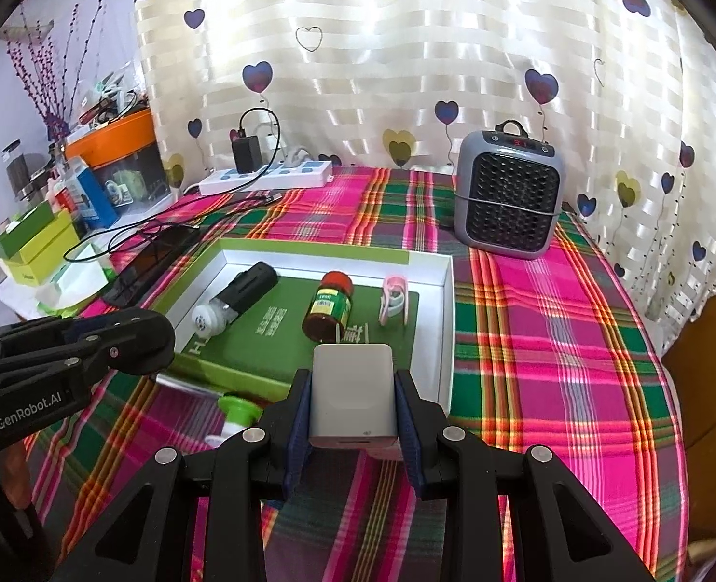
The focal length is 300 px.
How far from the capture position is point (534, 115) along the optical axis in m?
0.389

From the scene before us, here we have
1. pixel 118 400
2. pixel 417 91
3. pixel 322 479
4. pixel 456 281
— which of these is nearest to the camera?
pixel 322 479

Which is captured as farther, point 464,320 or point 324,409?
point 464,320

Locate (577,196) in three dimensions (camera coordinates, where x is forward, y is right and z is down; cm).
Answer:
(42.3, 41.0, -18.0)

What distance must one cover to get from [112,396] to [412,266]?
0.298m

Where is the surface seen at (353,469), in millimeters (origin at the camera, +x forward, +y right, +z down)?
(153, -2, 106)

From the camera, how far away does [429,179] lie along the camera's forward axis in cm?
48.5

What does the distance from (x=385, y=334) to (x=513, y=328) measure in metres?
0.110

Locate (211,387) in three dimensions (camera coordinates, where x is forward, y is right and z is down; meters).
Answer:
(0.177, -0.099, 0.065)

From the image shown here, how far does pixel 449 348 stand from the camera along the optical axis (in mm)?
182

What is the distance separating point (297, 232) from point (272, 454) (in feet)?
1.002

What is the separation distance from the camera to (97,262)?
285 millimetres

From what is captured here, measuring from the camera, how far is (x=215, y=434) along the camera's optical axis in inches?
6.62

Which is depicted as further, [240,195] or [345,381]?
[240,195]

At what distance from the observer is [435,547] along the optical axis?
0.113 m

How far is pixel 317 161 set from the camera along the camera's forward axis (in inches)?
19.75

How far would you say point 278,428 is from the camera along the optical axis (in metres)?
0.079

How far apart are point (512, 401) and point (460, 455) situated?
14.2 cm

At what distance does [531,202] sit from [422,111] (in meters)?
0.295

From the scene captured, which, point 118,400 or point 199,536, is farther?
point 118,400

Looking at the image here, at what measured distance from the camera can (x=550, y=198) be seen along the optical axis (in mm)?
242

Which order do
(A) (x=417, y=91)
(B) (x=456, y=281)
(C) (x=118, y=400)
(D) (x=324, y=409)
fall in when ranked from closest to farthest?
(D) (x=324, y=409) → (C) (x=118, y=400) → (B) (x=456, y=281) → (A) (x=417, y=91)
